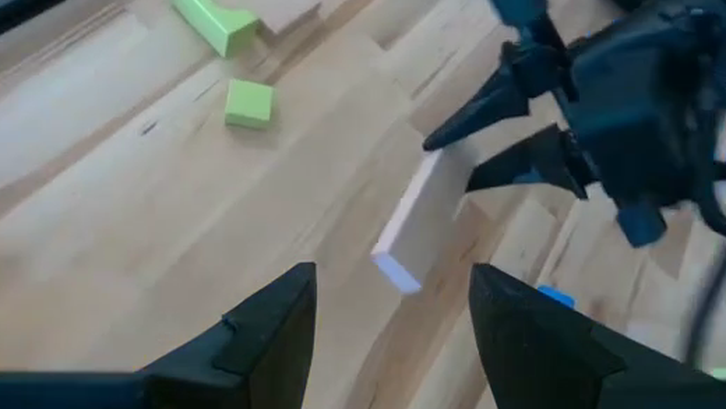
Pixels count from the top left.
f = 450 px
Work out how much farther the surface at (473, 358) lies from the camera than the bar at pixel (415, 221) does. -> The gap is 10.0 cm.
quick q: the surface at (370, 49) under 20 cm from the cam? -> no
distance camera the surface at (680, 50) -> Looks like 22.6 cm.
